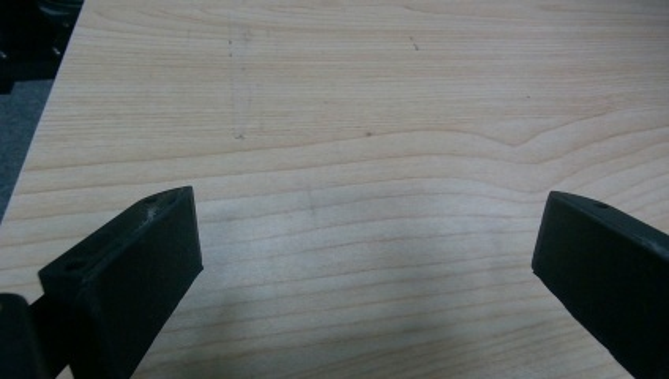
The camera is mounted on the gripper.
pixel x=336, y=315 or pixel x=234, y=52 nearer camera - pixel x=336, y=315
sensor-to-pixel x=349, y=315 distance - 110 mm
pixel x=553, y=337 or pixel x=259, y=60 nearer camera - pixel x=553, y=337
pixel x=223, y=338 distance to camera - 104 mm
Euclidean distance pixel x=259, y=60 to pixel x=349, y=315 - 129 mm
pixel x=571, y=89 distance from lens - 178 mm
